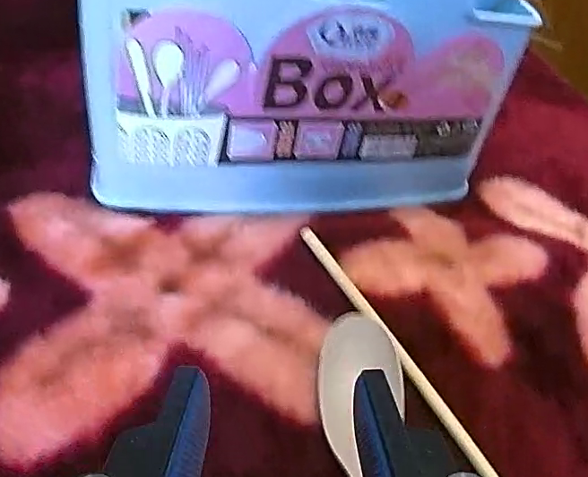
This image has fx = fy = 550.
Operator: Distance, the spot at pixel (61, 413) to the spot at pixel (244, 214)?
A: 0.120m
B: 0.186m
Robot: A
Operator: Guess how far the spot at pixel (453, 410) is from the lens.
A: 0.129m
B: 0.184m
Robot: B
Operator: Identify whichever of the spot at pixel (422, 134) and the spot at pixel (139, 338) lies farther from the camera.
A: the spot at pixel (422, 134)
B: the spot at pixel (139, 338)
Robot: A
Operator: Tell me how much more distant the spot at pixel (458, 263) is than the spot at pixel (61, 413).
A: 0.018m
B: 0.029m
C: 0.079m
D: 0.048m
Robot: C
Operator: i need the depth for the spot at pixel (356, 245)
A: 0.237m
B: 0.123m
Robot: A
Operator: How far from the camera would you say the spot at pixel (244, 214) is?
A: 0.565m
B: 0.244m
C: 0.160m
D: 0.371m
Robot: B
